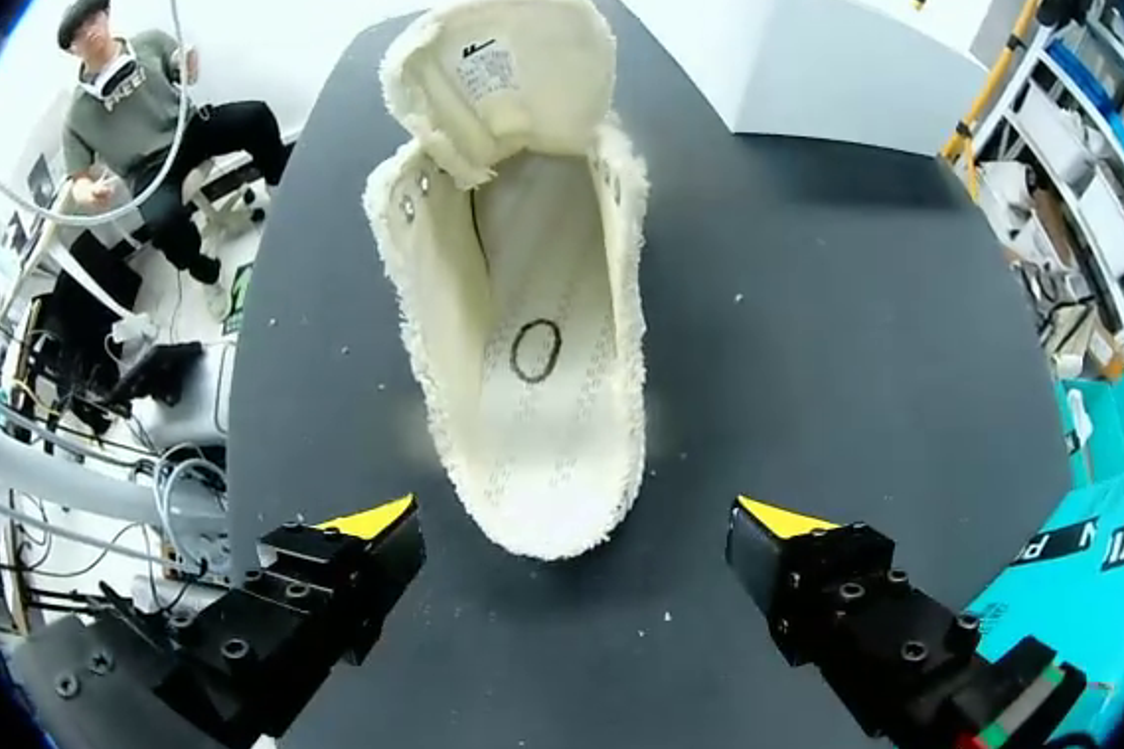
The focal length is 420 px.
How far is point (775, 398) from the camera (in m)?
0.197
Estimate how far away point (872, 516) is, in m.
0.172
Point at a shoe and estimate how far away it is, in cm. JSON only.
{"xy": [518, 287], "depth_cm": 20.7}
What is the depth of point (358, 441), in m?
0.187
